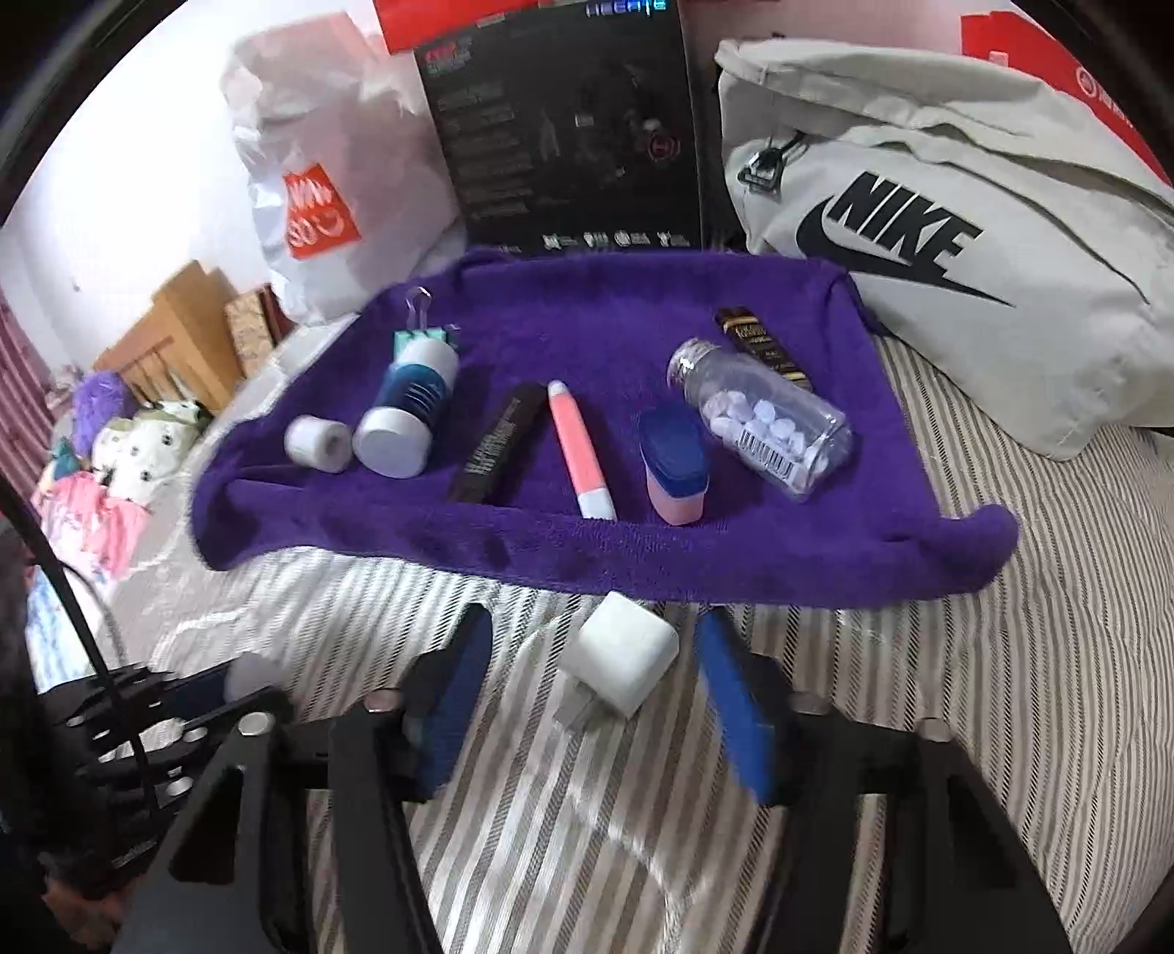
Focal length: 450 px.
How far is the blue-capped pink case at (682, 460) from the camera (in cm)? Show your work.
True span ≈ 2.1 cm
Edges: (646, 467), (709, 456)
Span in pixels = √((709 - 646)² + (467 - 456)²) = 64 px
Distance from the camera = focal length × true span / span in pixels = 450 × 2.1 / 64 = 14.8 cm
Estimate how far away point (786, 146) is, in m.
0.218
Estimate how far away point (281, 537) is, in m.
0.200
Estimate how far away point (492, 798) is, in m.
0.121
